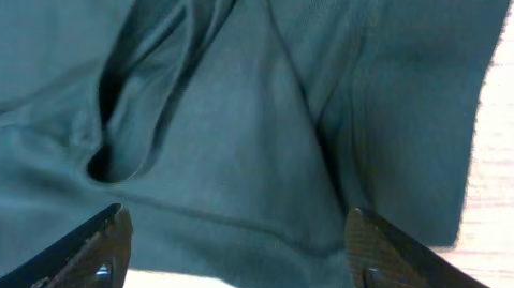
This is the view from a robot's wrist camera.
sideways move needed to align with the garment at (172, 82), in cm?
Left: 3.4 centimetres.
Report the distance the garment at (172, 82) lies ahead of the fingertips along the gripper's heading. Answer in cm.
9.3 centimetres.
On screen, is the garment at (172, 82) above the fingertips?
Yes.
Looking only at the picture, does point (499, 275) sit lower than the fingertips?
Yes.
